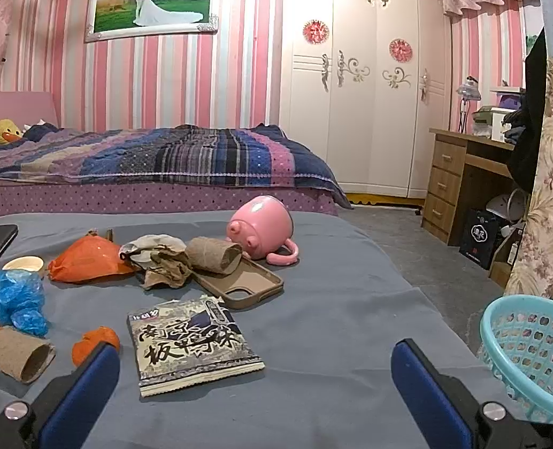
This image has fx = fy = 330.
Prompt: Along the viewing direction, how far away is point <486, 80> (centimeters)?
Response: around 208.9 cm

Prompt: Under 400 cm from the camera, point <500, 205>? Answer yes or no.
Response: yes

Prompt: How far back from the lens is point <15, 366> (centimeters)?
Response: around 17.9 cm

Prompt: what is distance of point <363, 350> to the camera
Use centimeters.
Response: around 27.3 cm

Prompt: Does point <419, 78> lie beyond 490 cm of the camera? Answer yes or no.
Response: no

